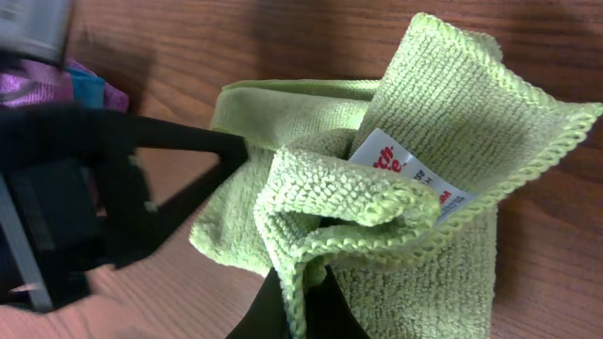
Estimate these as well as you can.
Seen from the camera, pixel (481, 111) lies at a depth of 0.12 m.
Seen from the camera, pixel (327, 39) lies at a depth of 0.20 m.
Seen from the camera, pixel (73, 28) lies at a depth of 0.37 m.
